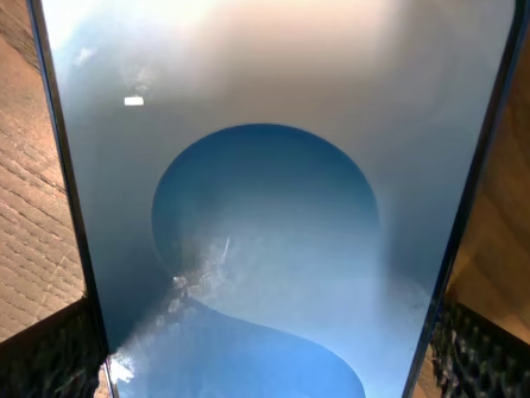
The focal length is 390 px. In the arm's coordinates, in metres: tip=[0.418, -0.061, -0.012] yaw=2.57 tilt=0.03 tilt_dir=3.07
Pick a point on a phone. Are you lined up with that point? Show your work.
Phone: pixel (276, 99)
Going straight down, the gripper lands at: (268, 320)
Gap right in the image ≈ 0.001 m
Gap up in the image ≈ 0.055 m
Image right, in the arm's axes = (cos(yaw), sin(yaw)) = (cos(2.57), sin(2.57)) = (-0.841, 0.541)
Image up, in the arm's axes = (-sin(yaw), cos(yaw)) = (-0.541, -0.841)
Move = gap right × image right + gap up × image up = 0.001 × (-0.841, 0.541) + 0.055 × (-0.541, -0.841) = (-0.031, -0.046) m
Goal = tip + move = (0.418, -0.061) + (-0.031, -0.046) = (0.387, -0.107) m
Length of the move = √((-0.031)² + (-0.046)²) = 0.055 m
Lined up (within 0.02 m)? 0.055 ≥ 0.02, so no
